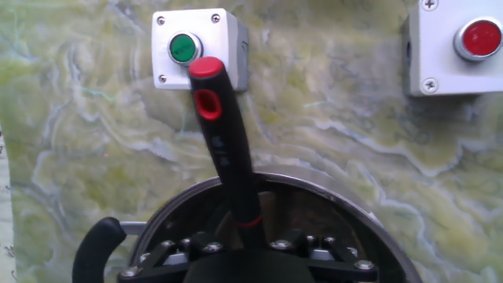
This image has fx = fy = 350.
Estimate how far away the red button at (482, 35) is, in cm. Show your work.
Physical size ≈ 2.3 cm
Edge pixels: (482, 20), (482, 55)
Size in the image = 55 - 20 = 35 px
Distance from the camera = focal length · physical size / size in the image = 350 · 2.3 / 35 = 23.0 cm
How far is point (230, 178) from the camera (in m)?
0.222
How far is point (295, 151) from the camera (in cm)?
37.8
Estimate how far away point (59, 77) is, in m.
0.435
